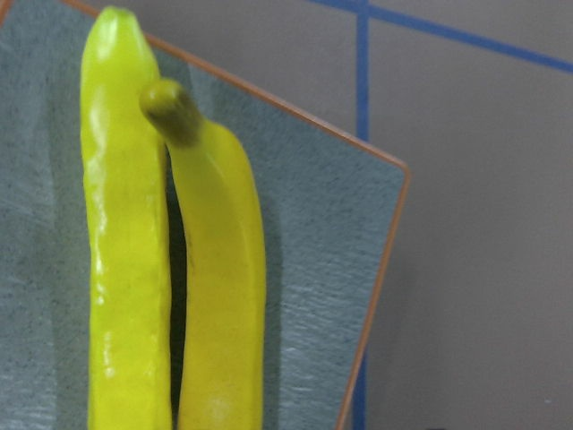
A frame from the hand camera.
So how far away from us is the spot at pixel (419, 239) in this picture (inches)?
about 12.3 in
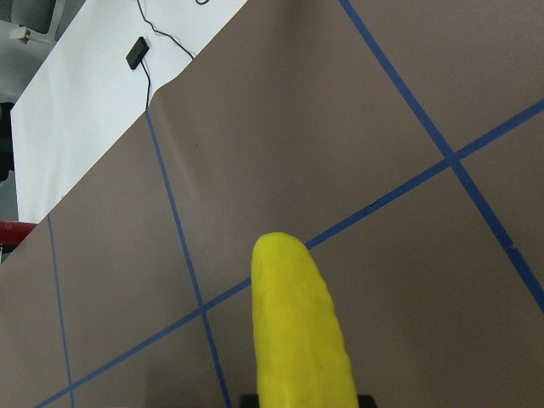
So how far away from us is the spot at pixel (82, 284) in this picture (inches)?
about 31.5 in
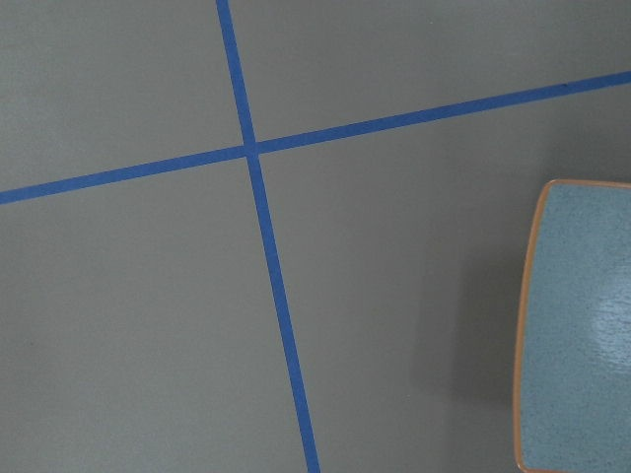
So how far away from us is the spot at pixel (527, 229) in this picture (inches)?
about 15.0 in
